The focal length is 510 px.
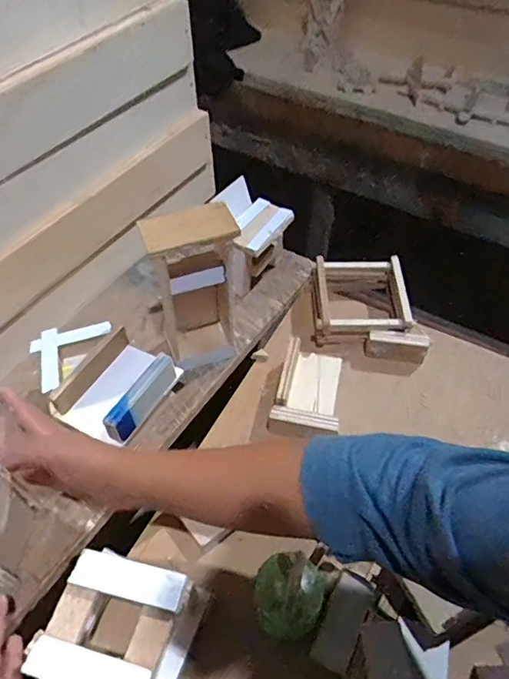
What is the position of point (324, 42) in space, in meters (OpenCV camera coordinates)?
(0.187, -0.799, 1.372)

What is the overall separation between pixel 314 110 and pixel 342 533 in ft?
3.699

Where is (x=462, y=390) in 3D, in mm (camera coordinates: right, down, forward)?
(246, 60, 602)

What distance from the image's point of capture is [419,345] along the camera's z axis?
23.95 inches

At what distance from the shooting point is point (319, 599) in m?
0.443

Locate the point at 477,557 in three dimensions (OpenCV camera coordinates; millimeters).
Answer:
(127, 124, 289)

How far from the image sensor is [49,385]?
20.36 inches

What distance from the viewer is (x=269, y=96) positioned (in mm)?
1289

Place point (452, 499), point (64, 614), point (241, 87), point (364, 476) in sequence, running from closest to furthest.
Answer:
point (452, 499) < point (364, 476) < point (64, 614) < point (241, 87)

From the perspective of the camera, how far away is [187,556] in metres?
0.490

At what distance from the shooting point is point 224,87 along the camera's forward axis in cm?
132.9

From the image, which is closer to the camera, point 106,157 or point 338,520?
point 338,520

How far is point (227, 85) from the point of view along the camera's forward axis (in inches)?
51.87

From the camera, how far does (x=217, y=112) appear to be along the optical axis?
55.63 inches

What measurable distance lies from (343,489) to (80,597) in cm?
22.6

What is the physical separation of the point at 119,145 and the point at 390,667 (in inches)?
23.94

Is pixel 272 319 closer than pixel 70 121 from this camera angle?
No

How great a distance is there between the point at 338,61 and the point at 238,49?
1.181 ft

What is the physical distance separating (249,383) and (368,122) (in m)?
0.876

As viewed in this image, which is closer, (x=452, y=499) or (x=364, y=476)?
(x=452, y=499)

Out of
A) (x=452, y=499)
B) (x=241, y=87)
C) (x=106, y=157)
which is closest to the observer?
(x=452, y=499)

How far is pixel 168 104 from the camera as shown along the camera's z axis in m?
0.659

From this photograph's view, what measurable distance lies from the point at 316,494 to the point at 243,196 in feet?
1.412
